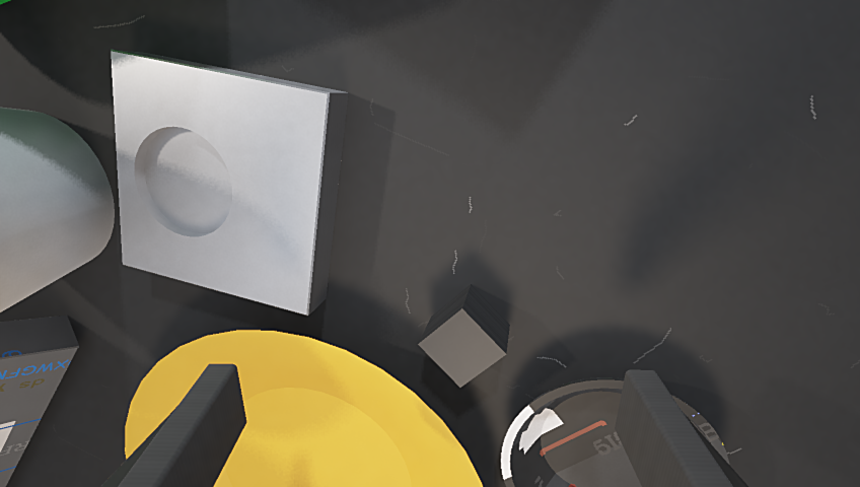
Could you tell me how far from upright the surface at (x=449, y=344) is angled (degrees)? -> 90
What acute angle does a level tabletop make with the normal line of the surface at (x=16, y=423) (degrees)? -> 26
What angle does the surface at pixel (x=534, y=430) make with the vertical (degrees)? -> 46
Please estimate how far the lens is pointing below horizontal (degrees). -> 68
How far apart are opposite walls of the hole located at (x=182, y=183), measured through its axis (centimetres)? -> 4
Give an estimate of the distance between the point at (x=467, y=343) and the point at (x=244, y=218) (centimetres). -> 8
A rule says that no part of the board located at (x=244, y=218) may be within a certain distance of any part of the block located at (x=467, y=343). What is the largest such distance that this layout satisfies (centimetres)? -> 4
